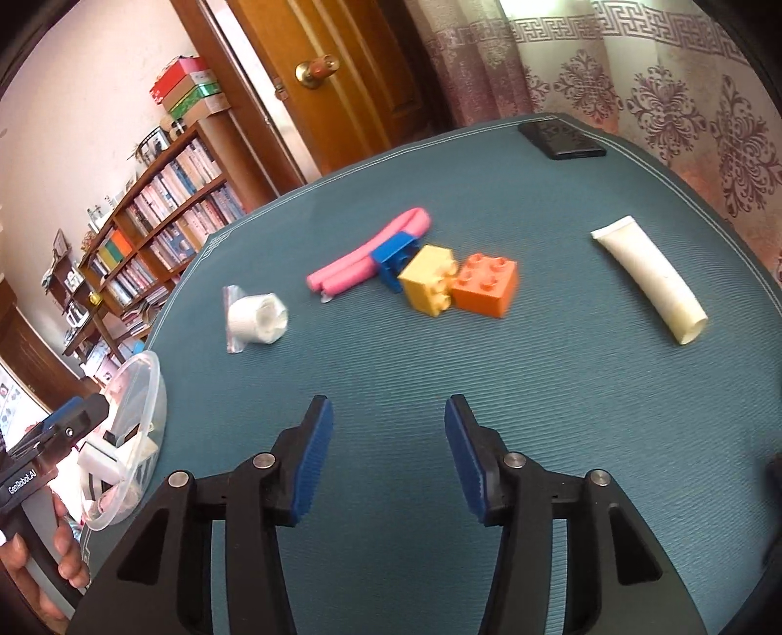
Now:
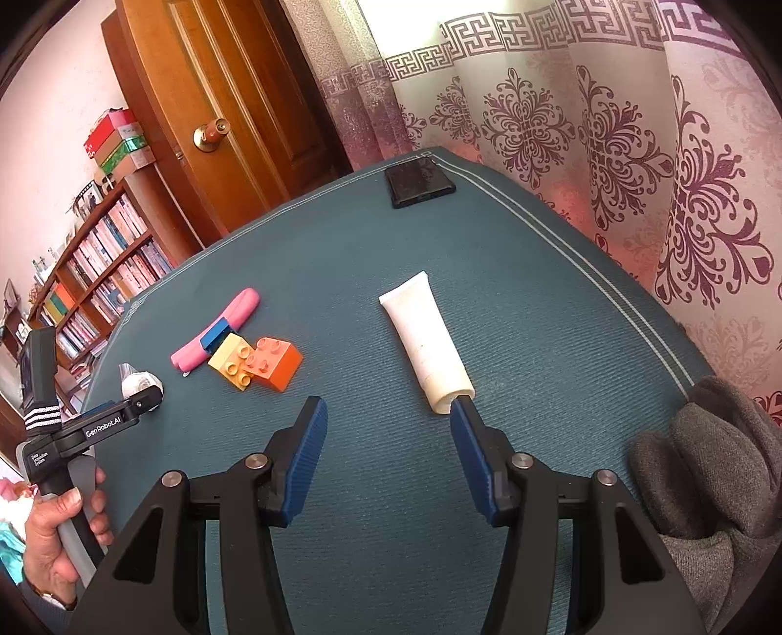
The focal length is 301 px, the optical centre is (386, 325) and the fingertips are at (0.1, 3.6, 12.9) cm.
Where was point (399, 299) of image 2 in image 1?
[617, 235]
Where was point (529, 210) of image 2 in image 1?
[678, 186]
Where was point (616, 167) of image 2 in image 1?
[749, 165]
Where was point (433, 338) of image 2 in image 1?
[669, 273]
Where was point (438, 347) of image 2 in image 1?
[677, 281]
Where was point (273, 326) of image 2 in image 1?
[461, 248]
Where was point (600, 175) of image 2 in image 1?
[735, 169]
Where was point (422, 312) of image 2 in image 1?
[647, 249]
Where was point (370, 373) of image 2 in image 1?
[600, 302]
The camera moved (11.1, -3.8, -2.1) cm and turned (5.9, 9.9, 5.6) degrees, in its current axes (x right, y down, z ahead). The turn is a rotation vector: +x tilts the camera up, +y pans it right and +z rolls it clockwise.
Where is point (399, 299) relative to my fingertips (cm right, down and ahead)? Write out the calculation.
Match in image 1: (617, 235)
Lens distortion: too large to triangulate
Depth ≈ 19.7 cm
Right of the camera = (x - centre x) * depth / focal length = (399 - 386) * 19.7 / 301 = 0.9 cm
Down from the camera = (y - centre y) * depth / focal length = (299 - 325) * 19.7 / 301 = -1.7 cm
Offset = (right, down, depth) - fingertips = (0.9, -1.7, 19.7) - (0.1, 3.6, 12.9) = (0.8, -5.3, 6.8) cm
Between the fingers? no
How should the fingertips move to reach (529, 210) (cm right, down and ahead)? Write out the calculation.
Match in image 1: (678, 186)
Lens distortion: too large to triangulate
Depth ≈ 25.2 cm
Right of the camera ≈ 13.9 cm
Down from the camera ≈ -11.2 cm
Offset = (right, down, depth) - fingertips = (13.9, -11.2, 25.2) - (0.1, 3.6, 12.9) = (13.8, -14.8, 12.3) cm
Between the fingers? no
